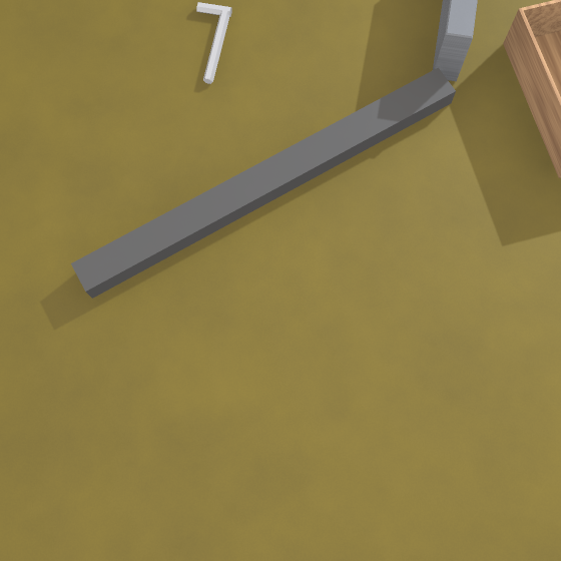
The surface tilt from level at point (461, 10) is 0 degrees.
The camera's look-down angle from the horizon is 73 degrees.
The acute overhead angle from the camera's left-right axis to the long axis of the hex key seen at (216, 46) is 79 degrees.
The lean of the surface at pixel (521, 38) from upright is 0 degrees.
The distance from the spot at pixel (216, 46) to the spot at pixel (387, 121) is 0.12 meters.
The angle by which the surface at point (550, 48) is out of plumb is 90 degrees.
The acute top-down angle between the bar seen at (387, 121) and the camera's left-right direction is 30 degrees.
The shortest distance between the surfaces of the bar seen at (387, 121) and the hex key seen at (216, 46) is 0.07 meters.
